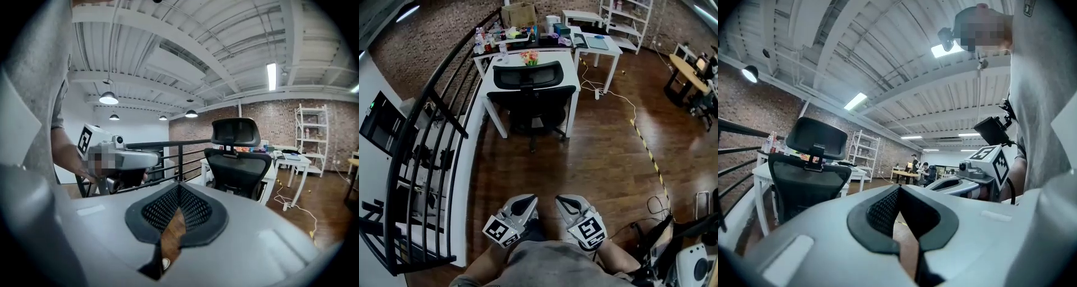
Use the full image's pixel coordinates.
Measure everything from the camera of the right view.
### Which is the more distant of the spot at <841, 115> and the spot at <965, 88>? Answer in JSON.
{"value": "spot at <841, 115>"}

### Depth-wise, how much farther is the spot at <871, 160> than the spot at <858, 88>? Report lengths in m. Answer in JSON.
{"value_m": 2.00}

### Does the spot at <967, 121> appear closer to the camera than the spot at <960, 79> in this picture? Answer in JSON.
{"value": false}

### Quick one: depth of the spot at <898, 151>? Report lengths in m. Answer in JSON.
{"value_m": 5.89}

